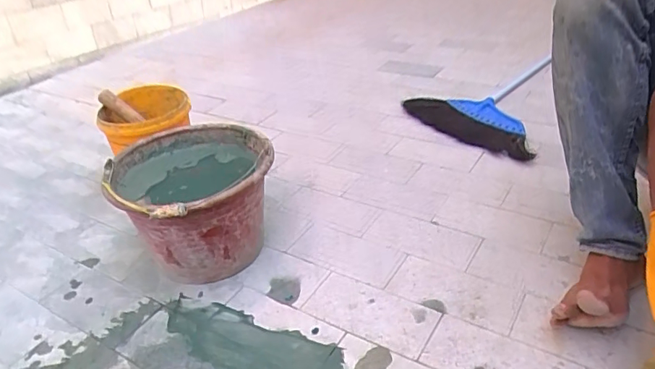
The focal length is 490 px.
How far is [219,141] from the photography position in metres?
0.992

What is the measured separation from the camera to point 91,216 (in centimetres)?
110.6

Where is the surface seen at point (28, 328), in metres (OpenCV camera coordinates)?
(-0.501, 0.241, 0.830)

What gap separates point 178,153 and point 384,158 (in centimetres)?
49.7

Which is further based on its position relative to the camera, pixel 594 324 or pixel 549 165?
pixel 549 165

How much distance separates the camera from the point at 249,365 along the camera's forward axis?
0.725 metres

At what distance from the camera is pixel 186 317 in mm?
808

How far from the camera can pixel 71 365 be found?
0.747 meters

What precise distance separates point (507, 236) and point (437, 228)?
128 millimetres

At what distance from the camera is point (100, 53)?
2.395 meters

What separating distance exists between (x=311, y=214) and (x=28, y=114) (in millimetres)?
1257

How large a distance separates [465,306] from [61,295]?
2.293 feet

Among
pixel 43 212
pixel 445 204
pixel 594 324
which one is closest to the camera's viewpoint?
pixel 594 324

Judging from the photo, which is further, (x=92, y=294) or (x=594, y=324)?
(x=92, y=294)

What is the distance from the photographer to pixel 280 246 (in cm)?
95.9

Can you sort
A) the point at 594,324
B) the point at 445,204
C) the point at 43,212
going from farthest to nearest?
the point at 43,212 → the point at 445,204 → the point at 594,324

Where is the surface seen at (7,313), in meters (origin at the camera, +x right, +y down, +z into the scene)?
(-0.551, 0.222, 0.853)

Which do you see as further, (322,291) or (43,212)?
(43,212)

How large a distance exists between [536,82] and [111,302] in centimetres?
134.5

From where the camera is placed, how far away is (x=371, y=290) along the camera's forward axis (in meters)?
0.831

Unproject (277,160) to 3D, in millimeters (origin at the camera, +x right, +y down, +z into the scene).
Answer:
(-129, -62, 1270)

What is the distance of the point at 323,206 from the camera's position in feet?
3.504

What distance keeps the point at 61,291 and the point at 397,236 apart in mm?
622
